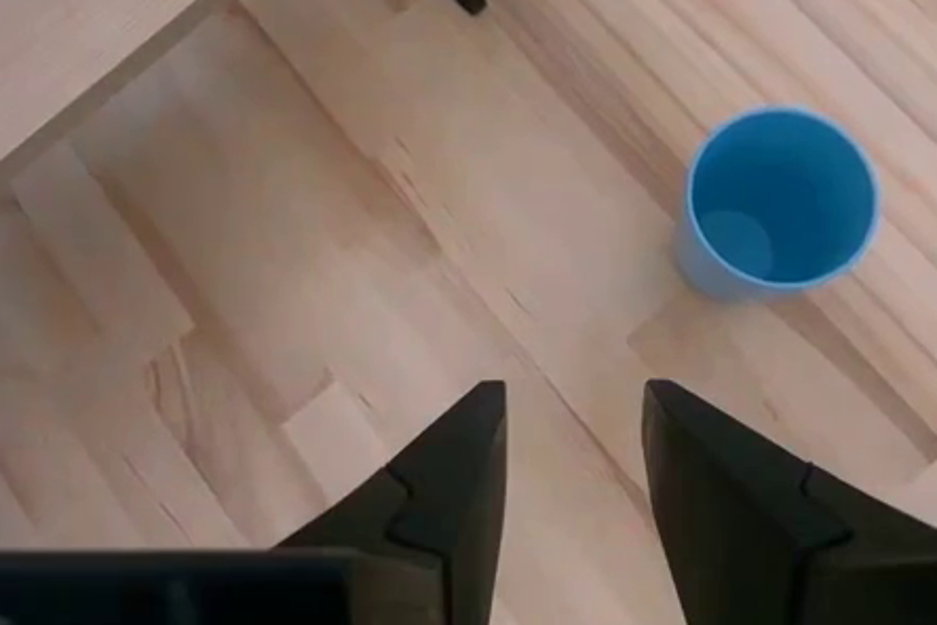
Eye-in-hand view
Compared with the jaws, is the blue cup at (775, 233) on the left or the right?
right

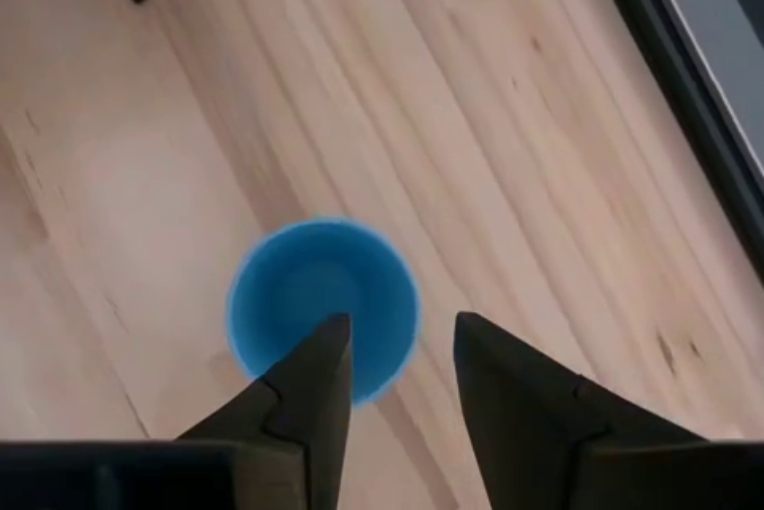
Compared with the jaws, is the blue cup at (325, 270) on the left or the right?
left

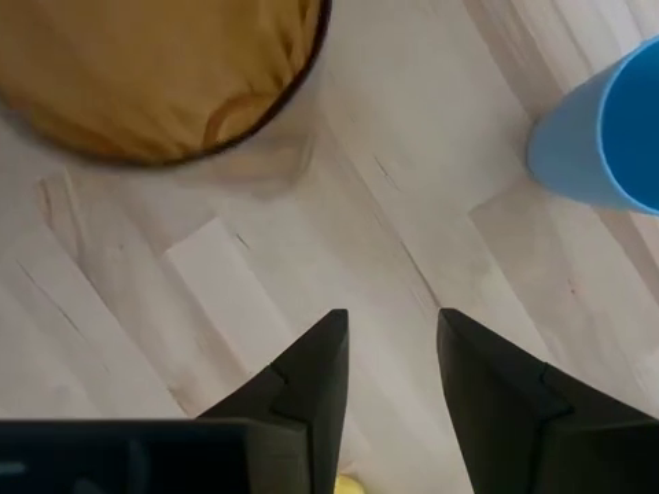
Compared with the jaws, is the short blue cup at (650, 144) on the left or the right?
right

